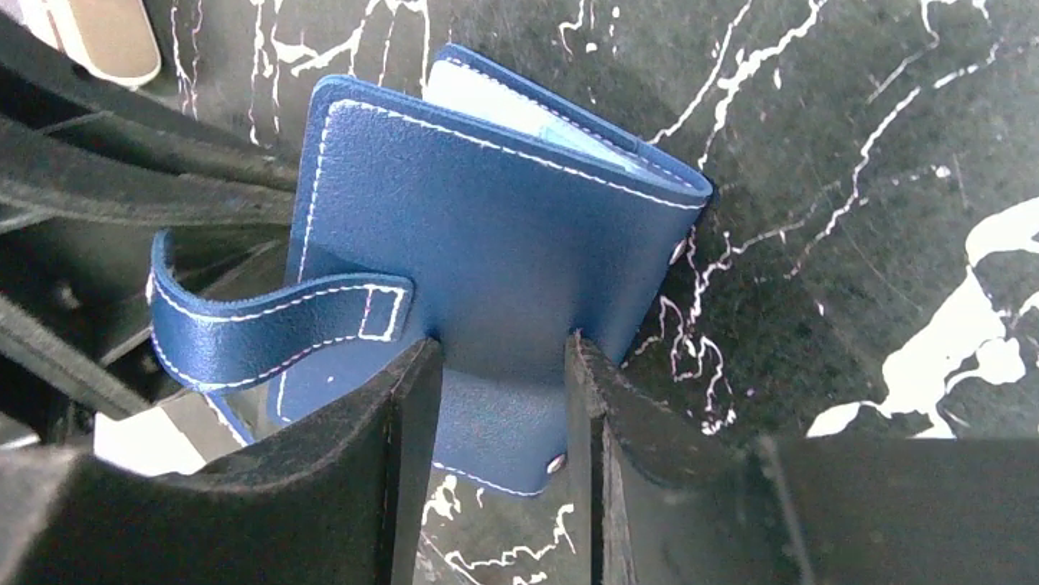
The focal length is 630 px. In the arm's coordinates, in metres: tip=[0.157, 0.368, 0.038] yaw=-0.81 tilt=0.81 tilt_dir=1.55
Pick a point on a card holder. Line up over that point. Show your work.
Card holder: pixel (497, 227)
Going straight down, the gripper lands at: (499, 350)
Error right in the picture ≈ 0.006 m
Error up in the picture ≈ 0.033 m
Picture right, in the arm's axes = (cos(yaw), sin(yaw)) = (cos(-0.81), sin(-0.81)) = (0.689, -0.724)
Picture up, in the arm's axes = (-sin(yaw), cos(yaw)) = (0.724, 0.689)
Move = error right × picture right + error up × picture up = 0.006 × (0.689, -0.724) + 0.033 × (0.724, 0.689) = (0.028, 0.018) m
Target = tip + move = (0.157, 0.368) + (0.028, 0.018) = (0.185, 0.386) m
Length of the move = √(0.028² + 0.018²) = 0.033 m
Already lined up (within 0.02 m)? 0.033 ≥ 0.02, so no
